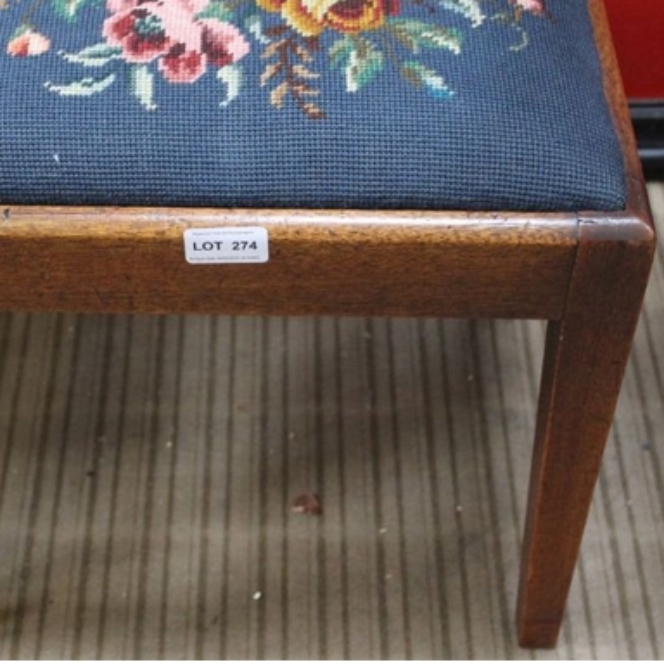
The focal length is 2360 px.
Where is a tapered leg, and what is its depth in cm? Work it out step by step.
Position in the image: (576, 419)
Endpoints: (528, 644), (614, 232)
Size in the image = √((614 − 528)² + (644 − 232)²) = 421 px
Actual size ≈ 25.9 cm
Depth = focal length × actual size ÷ size in the image = 2360 × 25.9 ÷ 421 = 145.2 cm
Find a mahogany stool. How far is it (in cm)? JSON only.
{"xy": [237, 135], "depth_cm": 137.7}
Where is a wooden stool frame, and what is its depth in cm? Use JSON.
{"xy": [293, 279], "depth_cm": 139.5}
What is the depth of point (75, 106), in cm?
138.8
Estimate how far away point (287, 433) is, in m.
1.761
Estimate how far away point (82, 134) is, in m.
1.379
